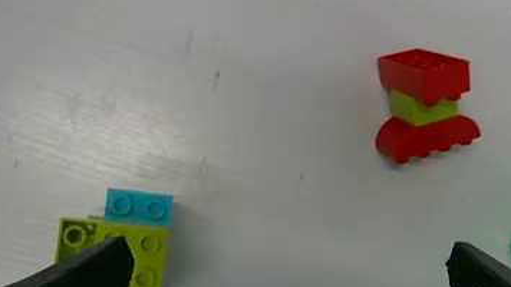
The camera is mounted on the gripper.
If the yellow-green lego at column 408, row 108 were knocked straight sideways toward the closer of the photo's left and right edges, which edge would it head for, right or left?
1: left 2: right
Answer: 2
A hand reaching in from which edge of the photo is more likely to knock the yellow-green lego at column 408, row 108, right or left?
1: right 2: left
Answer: 1
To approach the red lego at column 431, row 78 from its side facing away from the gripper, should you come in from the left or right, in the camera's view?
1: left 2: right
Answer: 2
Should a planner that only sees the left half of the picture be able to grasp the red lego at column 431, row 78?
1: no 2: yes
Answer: 1
